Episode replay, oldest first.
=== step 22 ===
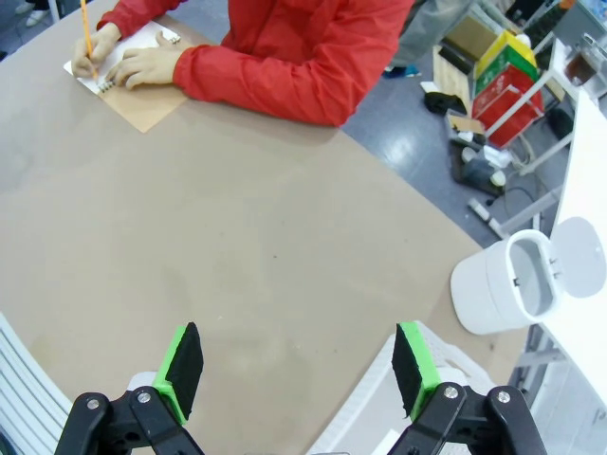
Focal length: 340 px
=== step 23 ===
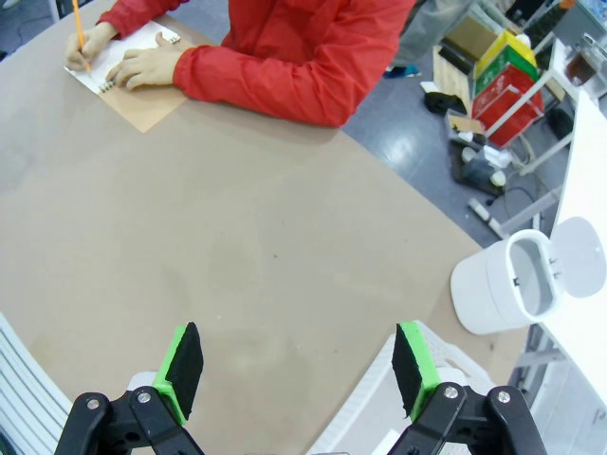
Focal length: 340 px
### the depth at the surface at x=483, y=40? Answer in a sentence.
The surface at x=483, y=40 appears at a camera distance of 83.7 in.

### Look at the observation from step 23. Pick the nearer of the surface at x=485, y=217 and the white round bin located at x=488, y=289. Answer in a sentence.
Looking at the surface at x=485, y=217 and the white round bin located at x=488, y=289, the camera sits closer to the white round bin located at x=488, y=289.

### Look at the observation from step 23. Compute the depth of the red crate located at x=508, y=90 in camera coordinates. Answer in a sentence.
The distance between the camera and the red crate located at x=508, y=90 comes out to 65.9 in.

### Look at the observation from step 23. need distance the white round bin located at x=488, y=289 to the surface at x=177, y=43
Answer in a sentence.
The actual distance between the white round bin located at x=488, y=289 and the surface at x=177, y=43 is close to 27.3 in.

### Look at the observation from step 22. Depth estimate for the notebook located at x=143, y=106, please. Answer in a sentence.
Looking through the camera, the notebook located at x=143, y=106 is about 20.0 in away.

